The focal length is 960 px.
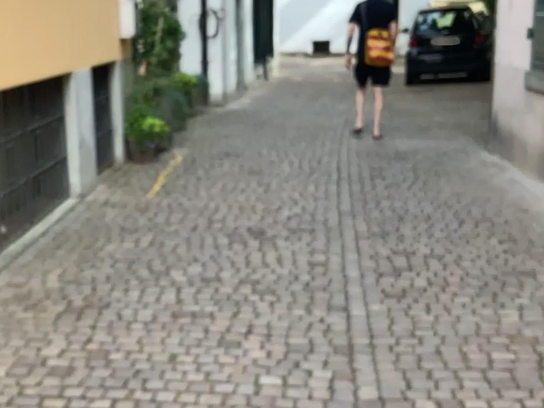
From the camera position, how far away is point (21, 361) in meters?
4.04

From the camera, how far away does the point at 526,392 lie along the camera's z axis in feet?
12.3

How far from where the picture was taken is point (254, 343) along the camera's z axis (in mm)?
4320

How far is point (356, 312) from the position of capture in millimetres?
4770

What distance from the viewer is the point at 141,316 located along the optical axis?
465 centimetres
